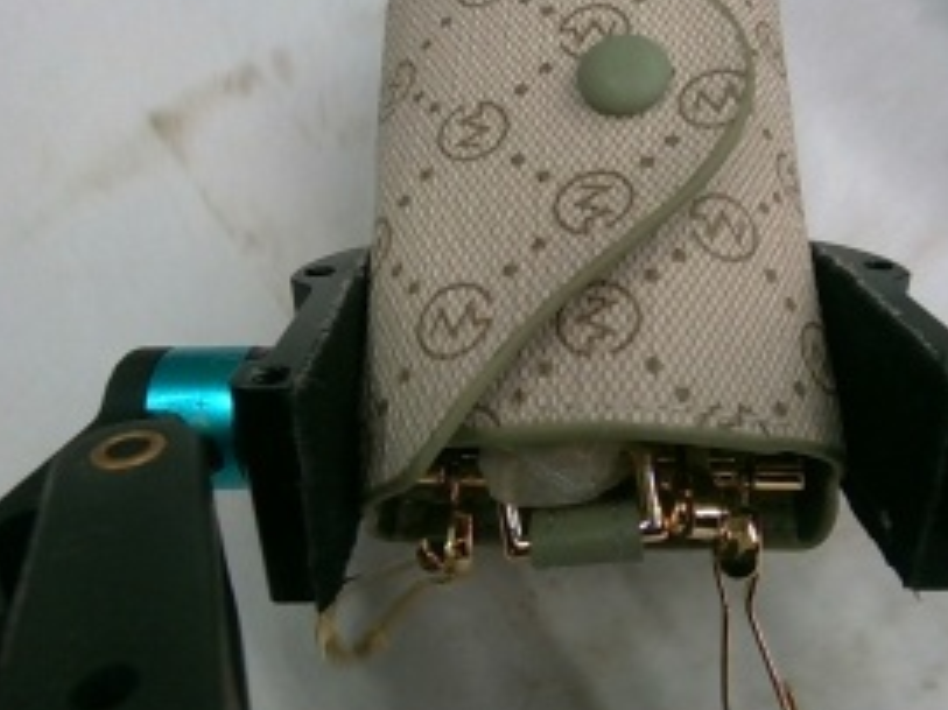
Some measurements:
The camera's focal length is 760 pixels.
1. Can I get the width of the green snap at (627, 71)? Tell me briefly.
Around 0.011 m, I'd say.
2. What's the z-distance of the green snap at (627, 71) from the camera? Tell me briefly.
0.091 m.
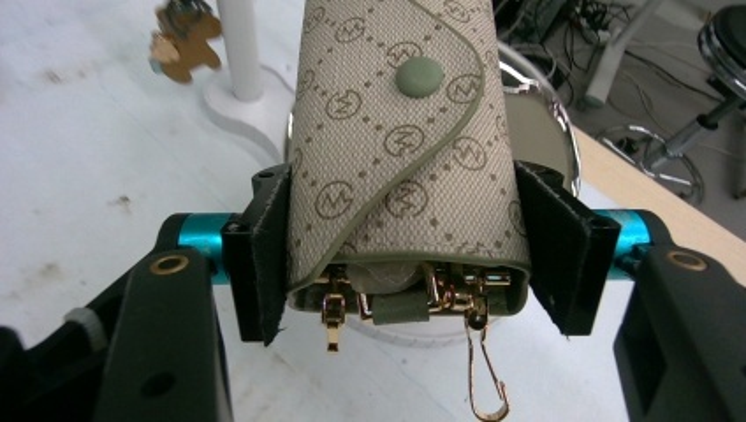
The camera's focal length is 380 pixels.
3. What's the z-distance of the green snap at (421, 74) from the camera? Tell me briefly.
0.093 m.
